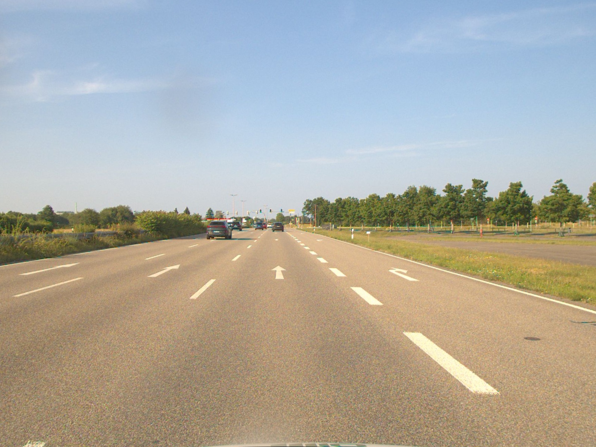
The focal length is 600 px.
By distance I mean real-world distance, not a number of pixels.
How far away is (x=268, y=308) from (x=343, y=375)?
475 centimetres

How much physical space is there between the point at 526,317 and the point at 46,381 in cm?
762

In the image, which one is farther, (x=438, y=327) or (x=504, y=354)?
(x=438, y=327)

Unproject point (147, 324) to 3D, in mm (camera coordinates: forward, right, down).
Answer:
(8953, -2247, 1442)

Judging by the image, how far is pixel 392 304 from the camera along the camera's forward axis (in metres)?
11.6

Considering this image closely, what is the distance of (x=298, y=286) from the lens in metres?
14.7

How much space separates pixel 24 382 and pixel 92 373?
0.64m

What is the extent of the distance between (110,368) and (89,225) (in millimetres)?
29087

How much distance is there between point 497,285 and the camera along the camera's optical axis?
1526 cm

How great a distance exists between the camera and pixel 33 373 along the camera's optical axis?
6.00 metres

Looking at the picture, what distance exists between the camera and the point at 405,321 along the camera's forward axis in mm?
9553

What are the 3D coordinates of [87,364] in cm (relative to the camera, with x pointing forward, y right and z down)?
(646, -227, 145)

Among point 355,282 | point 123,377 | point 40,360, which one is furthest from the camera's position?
point 355,282

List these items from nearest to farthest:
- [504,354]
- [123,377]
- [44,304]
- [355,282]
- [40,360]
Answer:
1. [123,377]
2. [40,360]
3. [504,354]
4. [44,304]
5. [355,282]

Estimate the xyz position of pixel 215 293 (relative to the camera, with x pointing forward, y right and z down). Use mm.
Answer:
(12996, -1778, 1440)

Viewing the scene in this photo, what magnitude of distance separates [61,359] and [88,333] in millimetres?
1592

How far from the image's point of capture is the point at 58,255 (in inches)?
987

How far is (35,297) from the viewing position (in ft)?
39.3

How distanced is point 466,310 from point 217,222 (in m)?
40.8

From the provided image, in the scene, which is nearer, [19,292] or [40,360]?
[40,360]

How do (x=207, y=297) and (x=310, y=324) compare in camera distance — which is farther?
(x=207, y=297)

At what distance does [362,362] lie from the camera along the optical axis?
6639 mm

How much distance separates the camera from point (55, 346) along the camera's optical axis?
7206 mm
